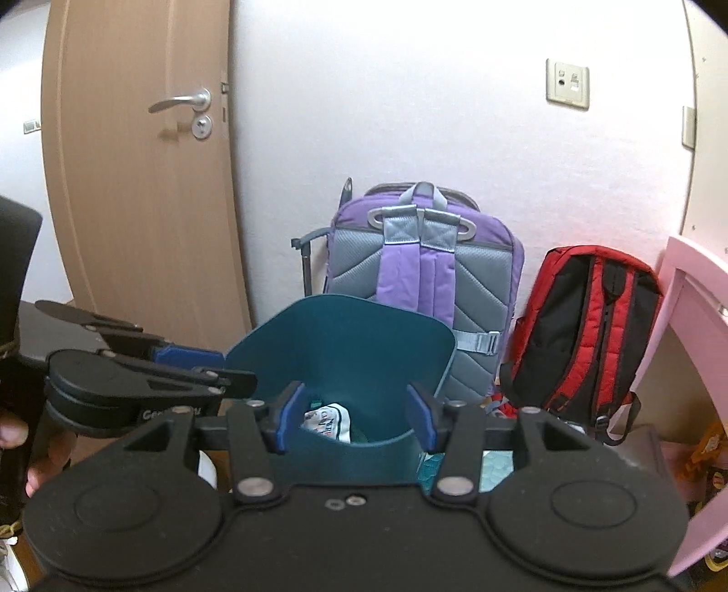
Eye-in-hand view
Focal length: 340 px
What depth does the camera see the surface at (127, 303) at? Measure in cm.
90.3 cm
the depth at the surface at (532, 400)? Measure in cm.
58.3 cm
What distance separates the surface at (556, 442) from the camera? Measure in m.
0.074 m
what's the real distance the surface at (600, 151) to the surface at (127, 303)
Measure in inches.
51.1 in
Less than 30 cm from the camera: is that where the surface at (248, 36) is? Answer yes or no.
no
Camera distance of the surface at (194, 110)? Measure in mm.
592 mm
